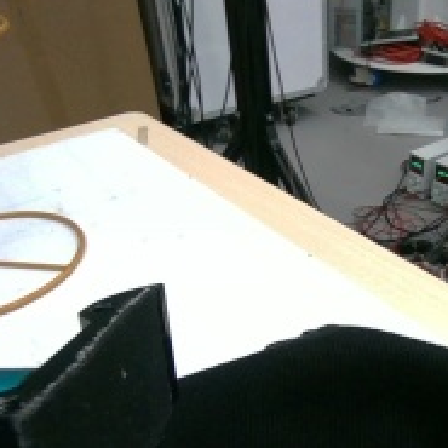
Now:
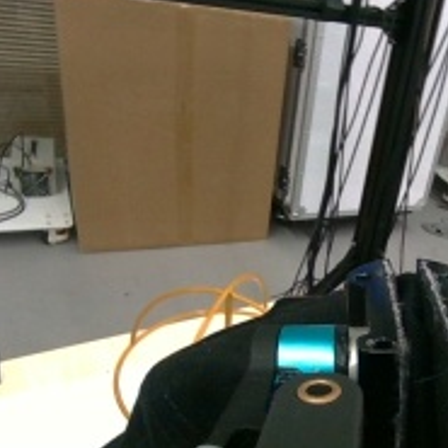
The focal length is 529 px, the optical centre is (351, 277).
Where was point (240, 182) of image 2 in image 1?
[117, 92]
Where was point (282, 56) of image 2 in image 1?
out of view
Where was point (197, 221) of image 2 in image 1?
hidden
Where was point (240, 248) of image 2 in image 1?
hidden
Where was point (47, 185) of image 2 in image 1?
out of view
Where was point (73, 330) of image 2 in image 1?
out of view
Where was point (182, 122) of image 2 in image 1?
[26, 31]
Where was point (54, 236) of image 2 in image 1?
out of view
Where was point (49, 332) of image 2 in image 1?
out of view
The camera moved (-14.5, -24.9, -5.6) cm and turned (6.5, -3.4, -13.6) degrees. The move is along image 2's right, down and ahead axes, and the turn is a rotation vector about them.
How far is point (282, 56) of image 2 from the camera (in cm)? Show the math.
Same point in image 1: out of view, so can't triangulate
Estimated depth: about 189.0 cm
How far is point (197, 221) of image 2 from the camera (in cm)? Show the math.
Same point in image 1: hidden, so can't triangulate
Estimated depth: about 209.5 cm
